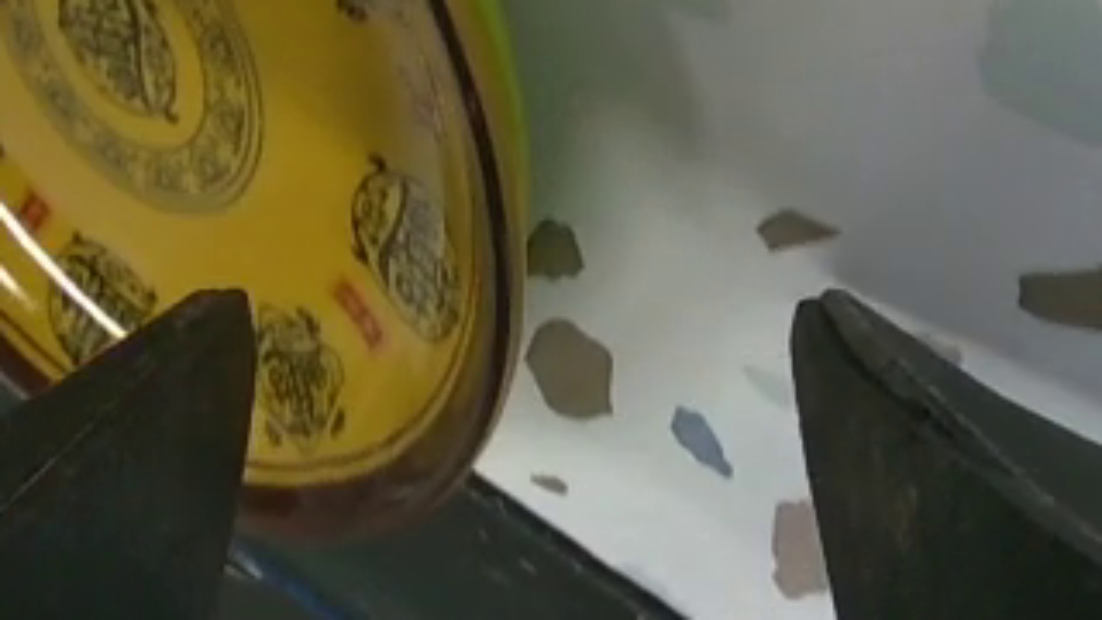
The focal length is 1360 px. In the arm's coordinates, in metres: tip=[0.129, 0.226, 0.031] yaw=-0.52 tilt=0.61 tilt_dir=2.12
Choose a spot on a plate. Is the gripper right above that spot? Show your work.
Plate: pixel (246, 87)
Going straight down, the gripper lands at: (528, 309)
Gap right in the picture ~ -0.052 m
Gap up in the picture ~ 0.006 m
Picture right, in the arm's axes = (cos(yaw), sin(yaw)) = (cos(-0.52), sin(-0.52)) = (0.868, -0.497)
Picture up, in the arm's axes = (-sin(yaw), cos(yaw)) = (0.497, 0.868)
Move = gap right * picture right + gap up * picture up = -0.052 * (0.868, -0.497) + 0.006 * (0.497, 0.868) = (-0.042, 0.031) m
Goal = tip + move = (0.129, 0.226) + (-0.042, 0.031) = (0.087, 0.257) m
Length of the move = sqrt((-0.042)**2 + 0.031**2) = 0.052 m
Lined up (within 0.02 m)? 0.052 >= 0.02, so no
